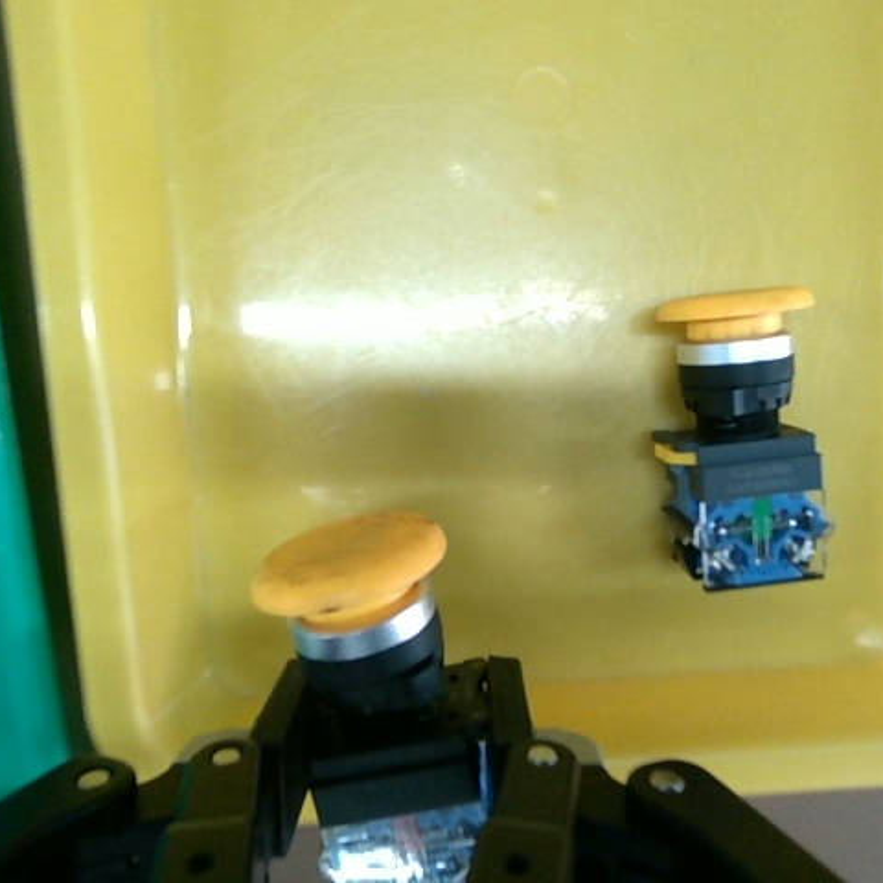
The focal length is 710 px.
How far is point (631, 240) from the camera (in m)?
0.205
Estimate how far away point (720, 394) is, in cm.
18.5
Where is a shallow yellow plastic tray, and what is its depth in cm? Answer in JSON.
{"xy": [361, 247], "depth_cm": 20.3}
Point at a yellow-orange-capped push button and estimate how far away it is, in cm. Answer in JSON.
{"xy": [344, 574], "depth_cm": 12.8}
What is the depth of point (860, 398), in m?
0.212
